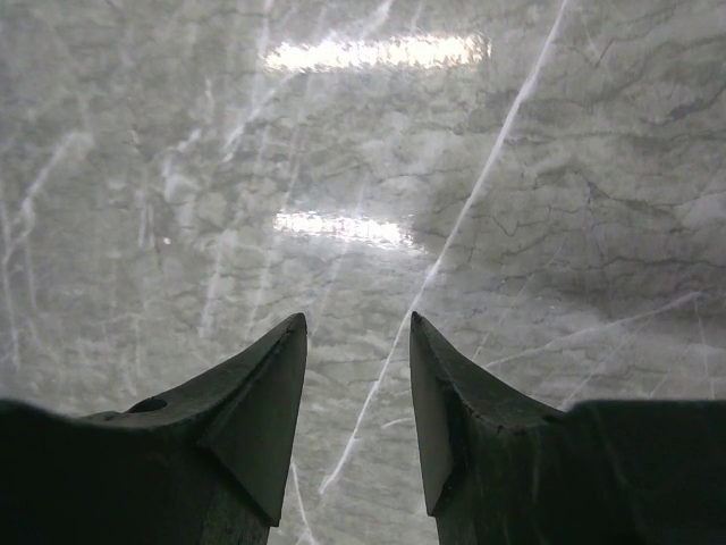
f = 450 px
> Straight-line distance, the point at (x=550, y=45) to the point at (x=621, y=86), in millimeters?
Around 26 millimeters.
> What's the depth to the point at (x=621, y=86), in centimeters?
Around 14.0 centimeters.
